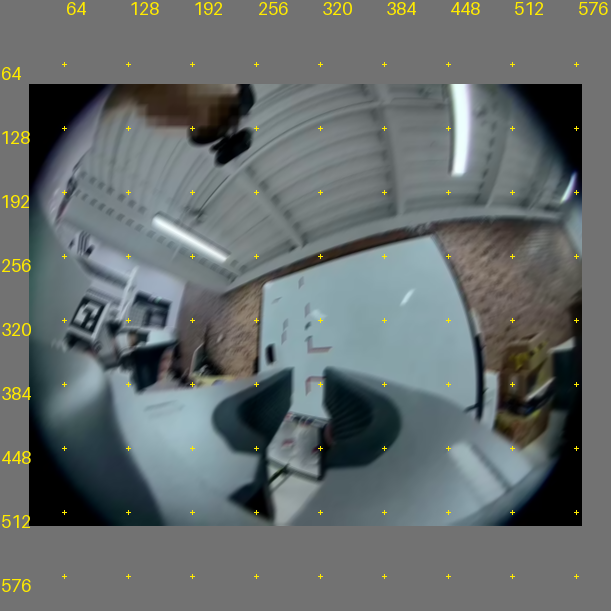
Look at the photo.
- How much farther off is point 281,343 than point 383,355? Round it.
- About 27cm further away.
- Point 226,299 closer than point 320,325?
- Nope
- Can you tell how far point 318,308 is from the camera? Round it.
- Point 318,308 sits about 72cm away.
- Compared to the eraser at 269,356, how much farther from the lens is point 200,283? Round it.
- Estimated 168cm.
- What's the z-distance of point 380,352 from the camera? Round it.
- About 50cm.
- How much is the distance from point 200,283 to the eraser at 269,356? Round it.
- The distance is about 281cm.
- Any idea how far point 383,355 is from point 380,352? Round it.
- I get 2cm.
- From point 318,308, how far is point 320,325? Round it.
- 9cm or so.
